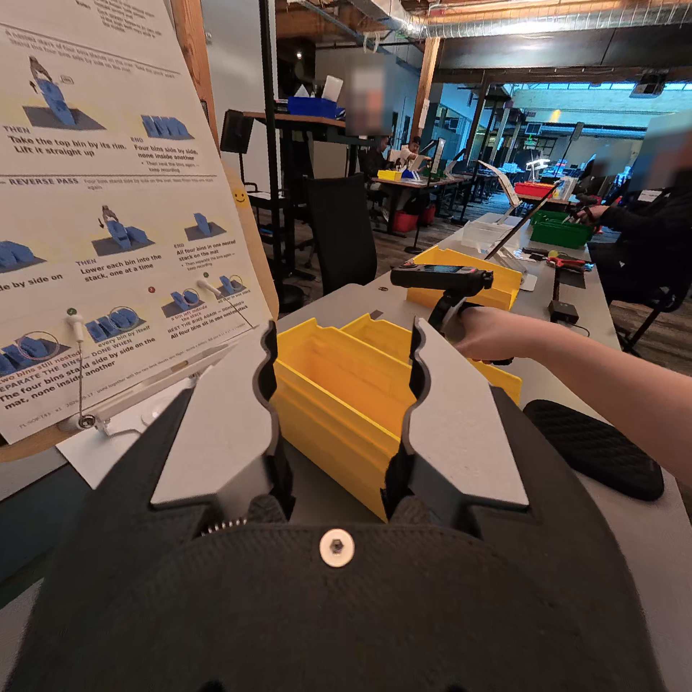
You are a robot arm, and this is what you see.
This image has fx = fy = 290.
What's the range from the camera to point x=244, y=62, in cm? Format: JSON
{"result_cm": 425}

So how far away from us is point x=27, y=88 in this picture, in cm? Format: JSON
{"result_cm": 23}

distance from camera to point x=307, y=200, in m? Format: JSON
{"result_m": 0.93}

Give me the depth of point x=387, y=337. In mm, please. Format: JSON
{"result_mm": 551}

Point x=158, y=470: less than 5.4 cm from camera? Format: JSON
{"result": false}

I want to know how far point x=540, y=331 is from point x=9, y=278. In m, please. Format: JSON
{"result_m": 0.49}

